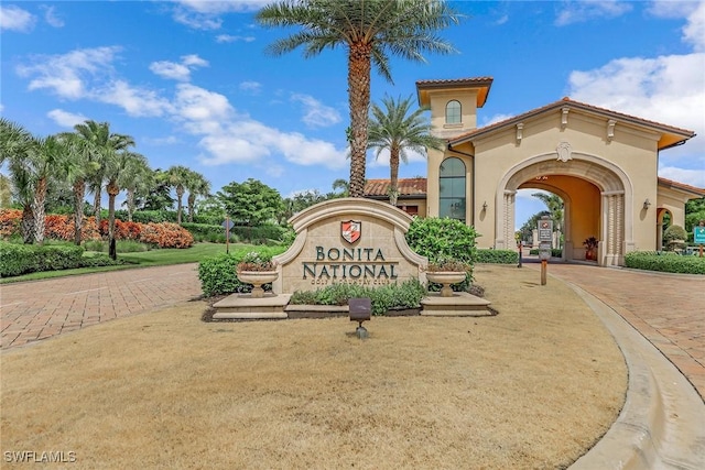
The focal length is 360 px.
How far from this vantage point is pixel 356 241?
30.8ft

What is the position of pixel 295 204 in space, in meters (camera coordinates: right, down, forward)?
(-11.35, -6.17, 72.06)

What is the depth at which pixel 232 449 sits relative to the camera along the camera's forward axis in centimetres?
300

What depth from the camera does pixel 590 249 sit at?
2573 cm

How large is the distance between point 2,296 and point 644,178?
99.9ft

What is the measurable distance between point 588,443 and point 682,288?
13.3m

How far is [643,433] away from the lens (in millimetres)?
3240

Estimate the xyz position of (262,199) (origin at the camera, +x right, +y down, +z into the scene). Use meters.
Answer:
(-13.80, -5.42, 55.34)

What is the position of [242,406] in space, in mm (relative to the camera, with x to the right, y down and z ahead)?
(-1142, 1791, 3754)

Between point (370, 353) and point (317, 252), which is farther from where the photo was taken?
point (317, 252)

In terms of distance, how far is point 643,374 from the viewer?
184 inches

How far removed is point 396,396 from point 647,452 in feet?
7.27

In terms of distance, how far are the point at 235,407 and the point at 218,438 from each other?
0.56m

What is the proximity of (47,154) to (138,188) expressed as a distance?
70.1 ft

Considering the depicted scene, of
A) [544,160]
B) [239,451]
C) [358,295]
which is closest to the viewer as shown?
[239,451]

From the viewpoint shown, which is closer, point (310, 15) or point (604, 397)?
point (604, 397)

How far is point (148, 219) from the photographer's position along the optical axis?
46594mm

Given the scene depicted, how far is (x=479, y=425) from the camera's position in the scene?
335cm

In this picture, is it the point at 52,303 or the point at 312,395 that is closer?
the point at 312,395

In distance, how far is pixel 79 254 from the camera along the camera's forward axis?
806 inches

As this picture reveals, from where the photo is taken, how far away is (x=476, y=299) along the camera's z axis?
337 inches

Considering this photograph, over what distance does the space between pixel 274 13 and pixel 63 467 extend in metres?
13.5

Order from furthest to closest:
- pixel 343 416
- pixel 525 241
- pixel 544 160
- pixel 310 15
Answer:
1. pixel 525 241
2. pixel 544 160
3. pixel 310 15
4. pixel 343 416
